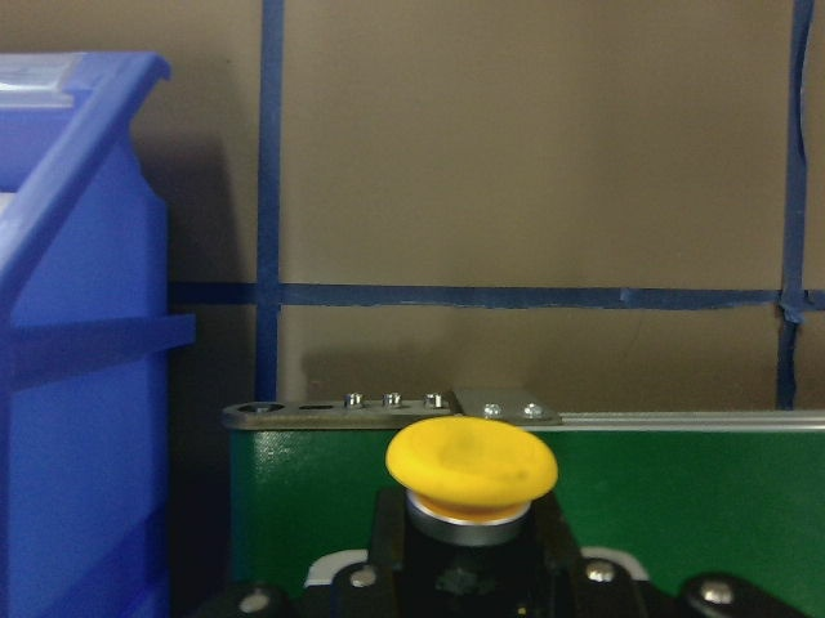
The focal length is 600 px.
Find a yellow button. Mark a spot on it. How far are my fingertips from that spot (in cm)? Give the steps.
Where the fingertips would meet: at (462, 525), depth: about 16.0 cm
Yellow button: at (480, 466), depth: about 14.4 cm
Forward = object depth - fingertip depth = 14.4 - 16.0 = -1.6 cm
Right of the fingertips: about 0.3 cm
Down from the fingertips: about -2.0 cm
Distance = sqrt(forward^2 + right^2 + down^2) = sqrt((-1.6)^2 + 0.3^2 + (-2.0)^2) = 2.6 cm
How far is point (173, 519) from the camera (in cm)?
27.7
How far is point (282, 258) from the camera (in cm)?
27.8
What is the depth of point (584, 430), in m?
0.208
